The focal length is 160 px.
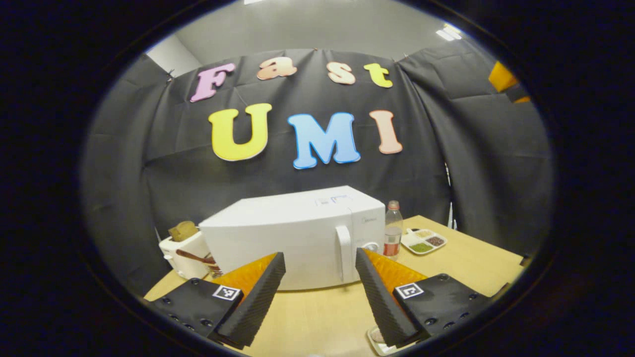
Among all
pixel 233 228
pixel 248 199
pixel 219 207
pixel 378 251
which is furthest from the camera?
pixel 219 207

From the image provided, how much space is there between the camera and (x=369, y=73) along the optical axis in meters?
0.876

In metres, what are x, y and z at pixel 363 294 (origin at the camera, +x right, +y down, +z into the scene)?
(0.125, 0.344, 0.305)

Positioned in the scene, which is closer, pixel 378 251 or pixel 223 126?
pixel 378 251

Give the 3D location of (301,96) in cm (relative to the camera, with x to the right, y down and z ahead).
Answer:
(-8.6, -54.9, 78.1)

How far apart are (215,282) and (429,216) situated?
3.738 ft

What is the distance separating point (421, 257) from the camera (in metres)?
0.404

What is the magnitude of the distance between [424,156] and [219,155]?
1.201m

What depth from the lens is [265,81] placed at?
743 millimetres

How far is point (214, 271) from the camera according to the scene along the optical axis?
351 mm

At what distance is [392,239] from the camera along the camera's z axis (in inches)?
16.11

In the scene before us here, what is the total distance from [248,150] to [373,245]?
0.695 metres

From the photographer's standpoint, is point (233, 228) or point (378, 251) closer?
point (233, 228)

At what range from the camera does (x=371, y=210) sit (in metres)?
0.315

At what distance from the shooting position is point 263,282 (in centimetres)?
8.5

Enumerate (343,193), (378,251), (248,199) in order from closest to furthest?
(378,251) < (343,193) < (248,199)

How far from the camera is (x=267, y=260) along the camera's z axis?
0.411ft

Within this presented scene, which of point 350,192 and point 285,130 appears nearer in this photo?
point 350,192

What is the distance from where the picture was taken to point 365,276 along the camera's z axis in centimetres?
10.3

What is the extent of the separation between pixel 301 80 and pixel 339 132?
458 millimetres

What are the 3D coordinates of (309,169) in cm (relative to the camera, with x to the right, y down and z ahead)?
(-3.4, -6.8, 78.6)

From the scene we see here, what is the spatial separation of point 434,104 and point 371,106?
0.496 m

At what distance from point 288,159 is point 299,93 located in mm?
453
